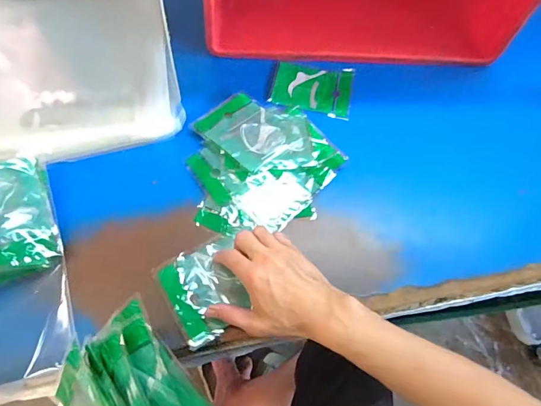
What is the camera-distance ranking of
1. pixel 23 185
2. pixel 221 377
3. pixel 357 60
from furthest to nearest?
pixel 221 377 > pixel 357 60 > pixel 23 185

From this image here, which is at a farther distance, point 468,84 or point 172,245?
point 468,84

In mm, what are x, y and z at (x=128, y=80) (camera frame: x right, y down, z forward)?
(-286, -246, 728)

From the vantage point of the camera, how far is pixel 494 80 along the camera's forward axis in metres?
0.708

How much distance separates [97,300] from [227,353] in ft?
0.561

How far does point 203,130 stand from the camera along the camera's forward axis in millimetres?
548

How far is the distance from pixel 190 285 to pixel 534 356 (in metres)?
1.345

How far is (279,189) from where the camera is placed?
505mm

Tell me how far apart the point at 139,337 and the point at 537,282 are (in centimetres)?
52.2

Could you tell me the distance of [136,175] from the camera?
509mm

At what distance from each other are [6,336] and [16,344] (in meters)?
0.017

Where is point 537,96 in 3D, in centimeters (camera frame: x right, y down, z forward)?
(52.5, -21.0, 71.2)

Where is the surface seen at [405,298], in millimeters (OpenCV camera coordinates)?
(171, 122, 461)

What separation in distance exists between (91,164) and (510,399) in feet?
1.758

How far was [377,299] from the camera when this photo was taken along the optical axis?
45.6cm

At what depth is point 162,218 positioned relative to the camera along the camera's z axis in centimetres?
49.0

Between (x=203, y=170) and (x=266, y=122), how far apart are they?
4.90 inches

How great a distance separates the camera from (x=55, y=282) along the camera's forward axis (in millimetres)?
420

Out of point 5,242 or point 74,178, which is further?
point 74,178

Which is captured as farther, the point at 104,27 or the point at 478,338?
the point at 478,338

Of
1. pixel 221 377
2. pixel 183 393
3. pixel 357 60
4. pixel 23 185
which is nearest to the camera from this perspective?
pixel 183 393

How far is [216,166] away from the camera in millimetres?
520

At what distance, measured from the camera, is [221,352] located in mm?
417
